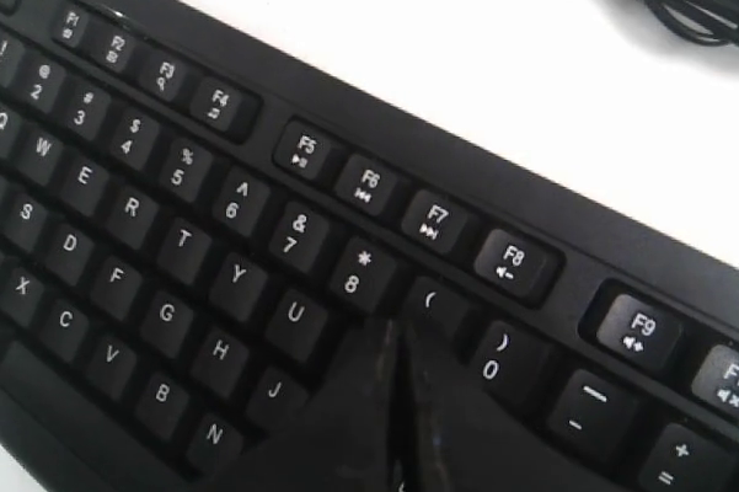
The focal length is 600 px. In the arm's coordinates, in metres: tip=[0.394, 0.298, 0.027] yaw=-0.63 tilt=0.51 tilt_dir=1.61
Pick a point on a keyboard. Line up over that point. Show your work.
Keyboard: at (214, 206)
Spot straight below the gripper: (423, 376)
Error right in the picture ≈ -0.058 m
Error up in the picture ≈ 0.039 m
Picture right, in the arm's axes = (cos(yaw), sin(yaw)) = (cos(-0.63), sin(-0.63)) = (0.808, -0.589)
Picture up, in the arm's axes = (-sin(yaw), cos(yaw)) = (0.589, 0.808)
Move = error right * picture right + error up * picture up = -0.058 * (0.808, -0.589) + 0.039 * (0.589, 0.808) = (-0.024, 0.066) m
Goal = tip + move = (0.394, 0.298) + (-0.024, 0.066) = (0.370, 0.364) m
Distance to move = sqrt((-0.024)^2 + 0.066^2) = 0.070 m
Already lined up (within 0.02 m)? 0.070 >= 0.02, so no
